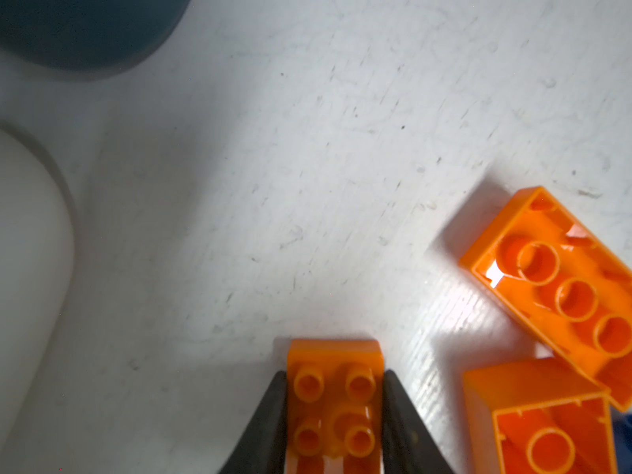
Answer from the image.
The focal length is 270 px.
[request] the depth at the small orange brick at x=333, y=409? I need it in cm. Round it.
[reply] 9 cm or so.
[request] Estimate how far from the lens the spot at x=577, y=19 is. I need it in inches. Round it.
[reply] Approximately 3 in.
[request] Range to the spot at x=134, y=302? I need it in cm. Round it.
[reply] It's roughly 10 cm from the lens.
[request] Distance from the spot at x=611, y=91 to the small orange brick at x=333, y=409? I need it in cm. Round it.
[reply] About 14 cm, straight-line.
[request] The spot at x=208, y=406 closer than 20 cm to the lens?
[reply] yes
